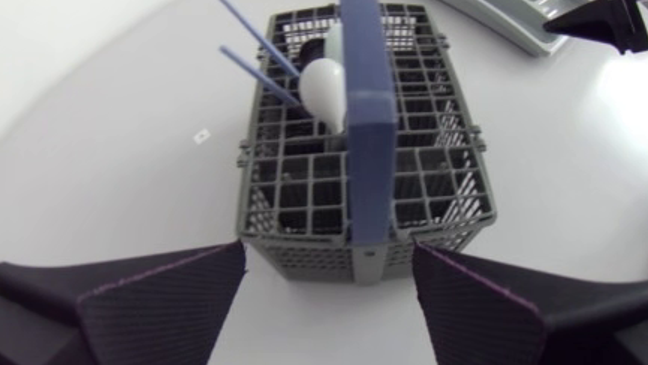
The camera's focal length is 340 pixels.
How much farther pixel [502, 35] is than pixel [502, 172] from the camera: 3.8 inches.
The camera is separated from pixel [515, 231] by 11.3 inches.
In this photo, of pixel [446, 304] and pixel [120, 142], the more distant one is pixel [120, 142].
